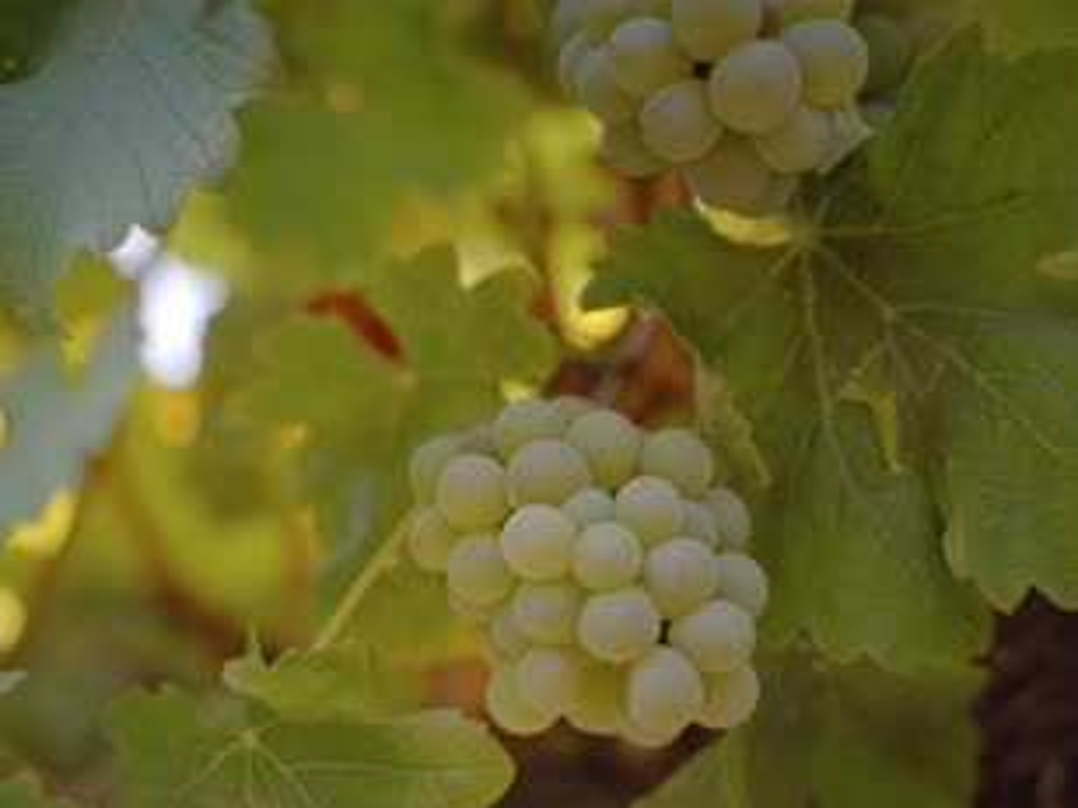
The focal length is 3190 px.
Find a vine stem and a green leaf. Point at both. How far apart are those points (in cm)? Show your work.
Vine stem: at (362, 585), depth: about 68.9 cm
Green leaf: at (957, 362), depth: about 65.0 cm
Gap in the image plane: about 13.1 cm
Depth gap = 68.9 - 65.0 = 3.9 cm
Total distance = sqrt(gap in the image plane^2 + depth gap^2) = sqrt(13.1^2 + 3.9^2) = 13.7 cm
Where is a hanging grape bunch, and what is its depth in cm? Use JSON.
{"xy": [593, 571], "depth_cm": 60.5}
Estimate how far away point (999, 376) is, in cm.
64.3
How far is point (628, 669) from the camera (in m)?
0.610
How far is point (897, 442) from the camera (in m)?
0.657
